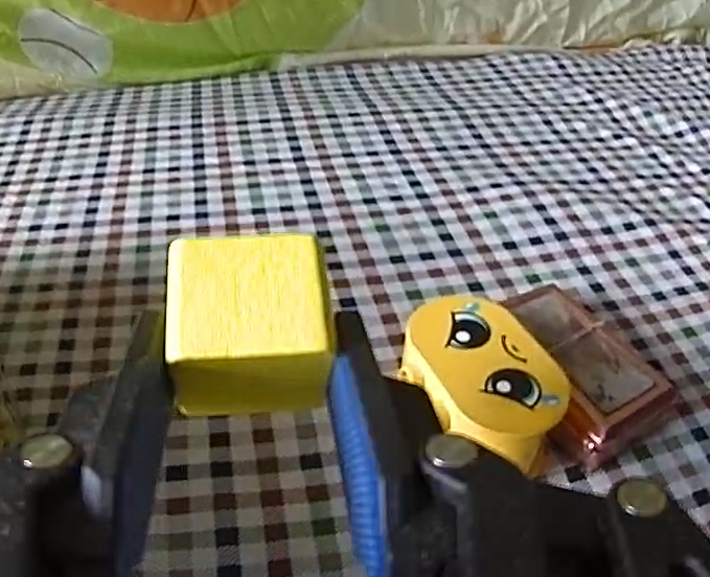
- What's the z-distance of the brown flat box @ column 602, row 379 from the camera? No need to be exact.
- It's about 0.20 metres away.
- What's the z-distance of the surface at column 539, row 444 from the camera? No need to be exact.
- It's about 0.17 metres away.
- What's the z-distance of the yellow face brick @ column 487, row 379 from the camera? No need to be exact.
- It's about 0.19 metres away.
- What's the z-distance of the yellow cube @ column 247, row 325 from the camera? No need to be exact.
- It's about 0.11 metres away.
